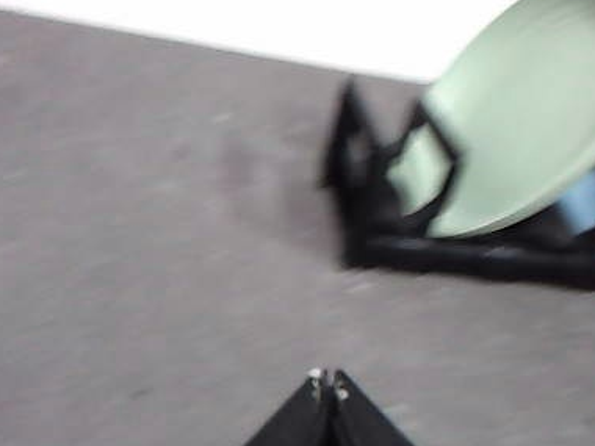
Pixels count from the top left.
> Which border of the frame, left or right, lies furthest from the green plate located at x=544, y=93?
left
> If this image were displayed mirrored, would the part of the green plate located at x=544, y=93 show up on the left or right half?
left
